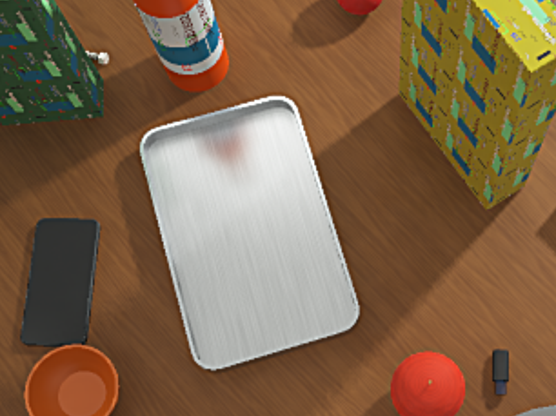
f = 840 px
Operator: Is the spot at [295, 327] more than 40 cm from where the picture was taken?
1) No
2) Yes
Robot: 2) Yes
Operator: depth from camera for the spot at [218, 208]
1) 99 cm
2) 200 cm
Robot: 1) 99 cm
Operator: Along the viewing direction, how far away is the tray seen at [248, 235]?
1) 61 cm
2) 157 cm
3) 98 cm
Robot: 3) 98 cm
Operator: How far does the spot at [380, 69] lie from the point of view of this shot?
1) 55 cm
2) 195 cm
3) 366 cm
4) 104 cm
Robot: 4) 104 cm
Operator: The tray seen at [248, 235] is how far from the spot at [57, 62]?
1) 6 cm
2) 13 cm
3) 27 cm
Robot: 3) 27 cm
